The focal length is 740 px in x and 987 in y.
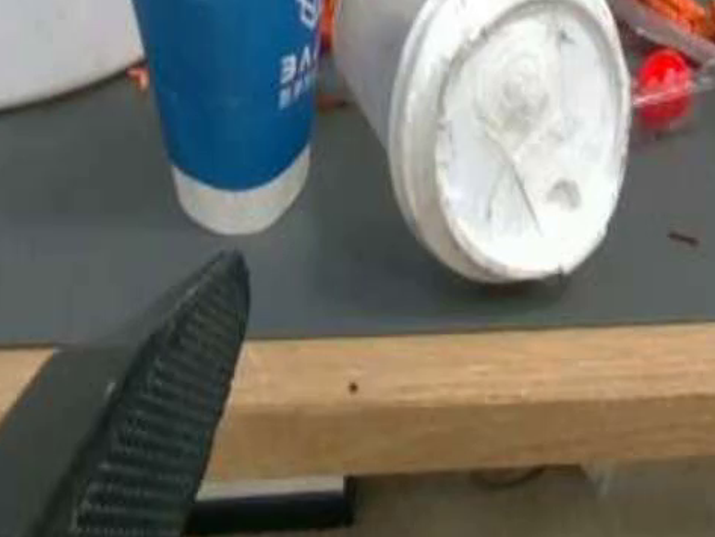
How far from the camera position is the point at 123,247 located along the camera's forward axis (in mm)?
280

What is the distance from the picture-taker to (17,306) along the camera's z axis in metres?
0.26

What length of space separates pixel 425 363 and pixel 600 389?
53mm

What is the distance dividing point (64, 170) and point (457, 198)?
0.593ft

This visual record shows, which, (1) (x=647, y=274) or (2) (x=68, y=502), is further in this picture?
(1) (x=647, y=274)

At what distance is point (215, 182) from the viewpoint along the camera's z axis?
26.9 centimetres

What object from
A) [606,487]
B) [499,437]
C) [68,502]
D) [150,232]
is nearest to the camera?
[68,502]

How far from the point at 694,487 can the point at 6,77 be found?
1.17m

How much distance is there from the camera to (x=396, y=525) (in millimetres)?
1196

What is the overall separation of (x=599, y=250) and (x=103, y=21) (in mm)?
241

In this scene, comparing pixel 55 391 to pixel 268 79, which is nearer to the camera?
pixel 55 391

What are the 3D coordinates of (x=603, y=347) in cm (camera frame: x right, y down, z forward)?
(7.8, 1.9, 22.6)

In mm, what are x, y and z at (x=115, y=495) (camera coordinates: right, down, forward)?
(-25, 18, 86)

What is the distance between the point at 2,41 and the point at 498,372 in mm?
244

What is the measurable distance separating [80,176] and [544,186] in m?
0.19

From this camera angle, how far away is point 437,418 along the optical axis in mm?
218

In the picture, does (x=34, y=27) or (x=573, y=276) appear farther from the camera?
(x=34, y=27)

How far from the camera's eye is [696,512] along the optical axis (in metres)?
1.17

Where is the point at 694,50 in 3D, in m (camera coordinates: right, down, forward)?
(0.177, -0.086, 0.358)

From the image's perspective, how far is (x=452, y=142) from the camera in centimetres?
21.1

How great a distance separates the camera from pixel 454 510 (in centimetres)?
120.6

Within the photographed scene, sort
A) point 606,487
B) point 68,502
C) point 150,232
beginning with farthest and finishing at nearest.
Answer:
1. point 606,487
2. point 150,232
3. point 68,502

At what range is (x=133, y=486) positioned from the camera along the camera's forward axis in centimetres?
9.0
